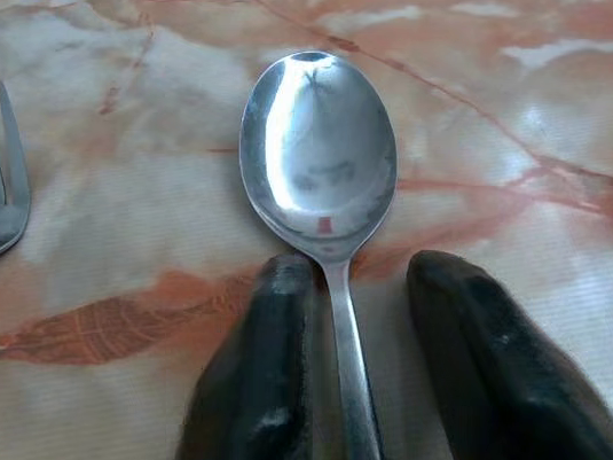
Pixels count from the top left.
Is the spoon at [322, 184] further back in the scene than the spot at pixel [119, 38]? Answer yes or no.
Answer: No.
I want to know how far the spot at pixel [119, 38] is from the spot at pixel [245, 256]. Use a full sentence.
Answer: The spot at pixel [245, 256] lies at a distance from the spot at pixel [119, 38] of about 0.110 m.
What's the distance from my viewpoint to the spot at pixel [222, 216]? Use a full sentence.
Answer: The camera's distance to the spot at pixel [222, 216] comes out to 0.120 m.
please estimate depth for the spot at pixel [245, 256]
Use a full sentence.
Answer: Along the camera's viewing axis, the spot at pixel [245, 256] is 0.113 m out.
Distance from camera: which is greater, the spot at pixel [45, 332] or the spot at pixel [479, 137]? Use a full sentence.
Answer: Of the spot at pixel [45, 332] and the spot at pixel [479, 137], the more distant from the viewpoint is the spot at pixel [479, 137].
How much distance lies between the spoon at [322, 184] and the spot at pixel [71, 279], point to point? Use a full sentence.
Answer: The distance from the spoon at [322, 184] to the spot at pixel [71, 279] is 0.069 m.
I want to know how far the spot at pixel [71, 279] is from the camera. Use a full sentence.
Answer: The spot at pixel [71, 279] lies at roughly 0.114 m from the camera.
